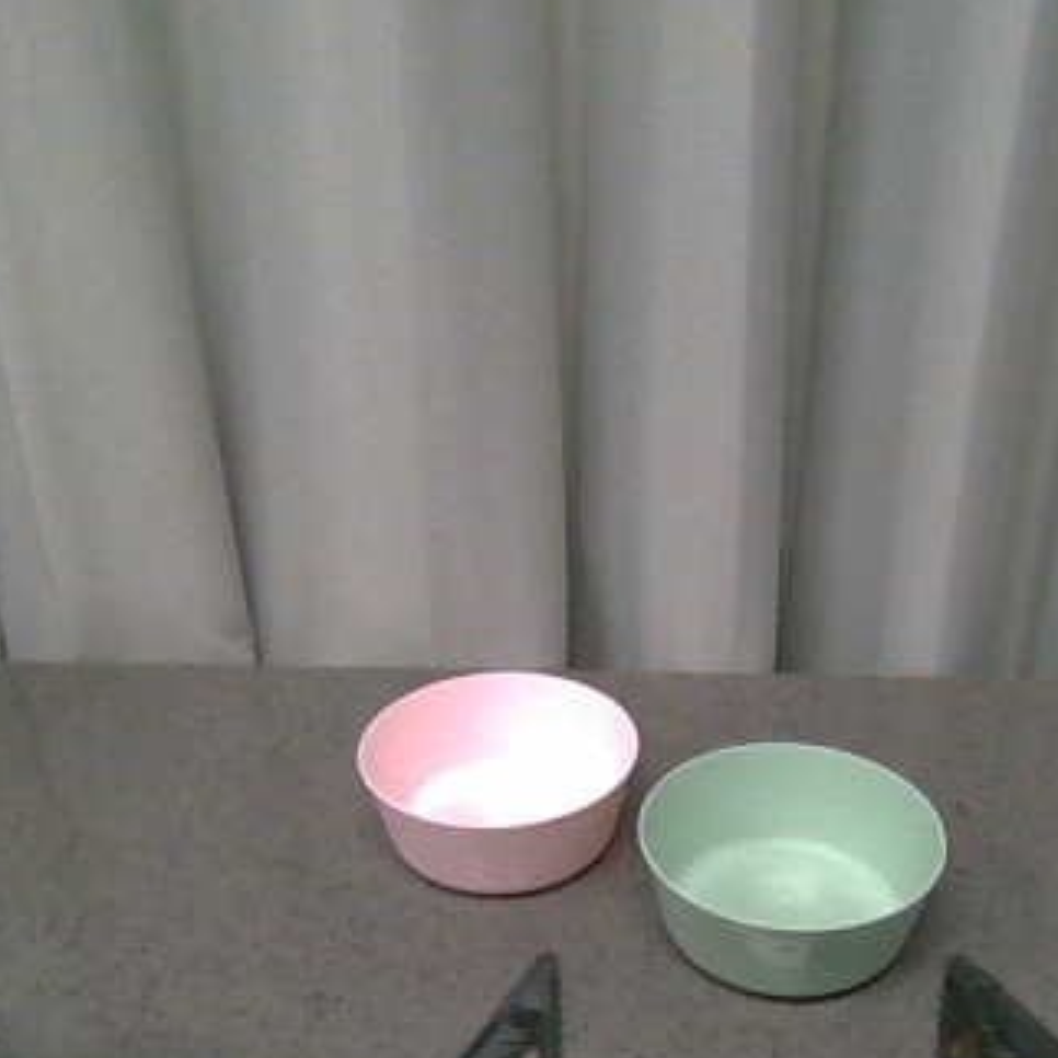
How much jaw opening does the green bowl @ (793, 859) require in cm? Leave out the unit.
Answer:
11.3
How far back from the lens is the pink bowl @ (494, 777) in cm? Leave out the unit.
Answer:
60.9
